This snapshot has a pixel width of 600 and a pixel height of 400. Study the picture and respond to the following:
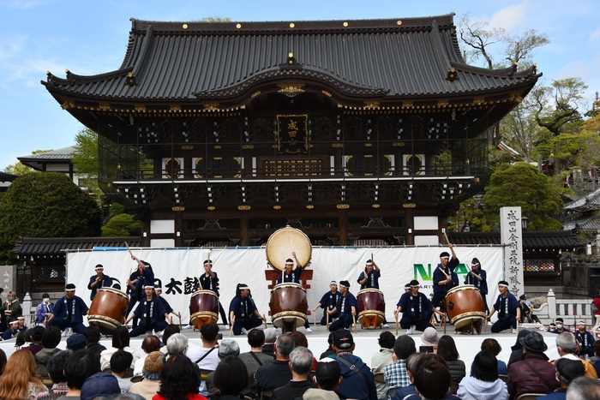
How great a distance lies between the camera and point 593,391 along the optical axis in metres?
3.35

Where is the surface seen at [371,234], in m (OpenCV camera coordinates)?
(2.36, 1.13, 18.33)

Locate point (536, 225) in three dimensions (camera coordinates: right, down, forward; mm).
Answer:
(10428, 1136, 24562)

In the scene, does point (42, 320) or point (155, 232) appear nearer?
point (42, 320)

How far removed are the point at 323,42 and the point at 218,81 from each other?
4.68 m

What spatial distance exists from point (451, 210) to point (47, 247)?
13.5m

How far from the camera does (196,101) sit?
670 inches

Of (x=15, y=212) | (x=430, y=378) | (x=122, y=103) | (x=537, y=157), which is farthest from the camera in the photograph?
(x=537, y=157)

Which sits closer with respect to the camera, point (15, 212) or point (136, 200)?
point (136, 200)

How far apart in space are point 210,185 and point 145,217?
2.65m

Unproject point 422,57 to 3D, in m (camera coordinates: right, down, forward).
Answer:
(4.49, -5.23, 20.45)

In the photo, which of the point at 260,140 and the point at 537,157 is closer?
the point at 260,140

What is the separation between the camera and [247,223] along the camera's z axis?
18.3m

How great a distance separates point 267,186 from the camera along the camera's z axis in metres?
17.5

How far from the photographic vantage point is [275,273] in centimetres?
1502

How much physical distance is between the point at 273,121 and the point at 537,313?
9.83 m

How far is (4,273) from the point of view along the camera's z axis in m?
18.6

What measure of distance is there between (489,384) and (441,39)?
713 inches

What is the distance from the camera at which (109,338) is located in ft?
37.3

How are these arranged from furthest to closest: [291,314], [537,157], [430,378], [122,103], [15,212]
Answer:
[537,157] → [15,212] → [122,103] → [291,314] → [430,378]

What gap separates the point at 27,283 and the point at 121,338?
45.9ft

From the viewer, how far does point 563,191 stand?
103 ft

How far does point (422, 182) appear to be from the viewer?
683 inches
